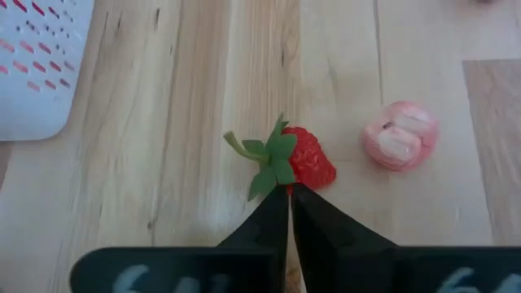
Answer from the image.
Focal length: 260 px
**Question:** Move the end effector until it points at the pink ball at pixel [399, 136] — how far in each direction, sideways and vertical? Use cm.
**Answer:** right: 4.8, then up: 2.2

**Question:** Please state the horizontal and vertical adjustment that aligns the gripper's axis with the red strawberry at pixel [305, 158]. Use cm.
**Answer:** right: 0.9, then up: 1.0

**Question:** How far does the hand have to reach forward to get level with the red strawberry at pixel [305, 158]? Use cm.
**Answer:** 1.5

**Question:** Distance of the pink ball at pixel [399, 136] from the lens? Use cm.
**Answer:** 11.2

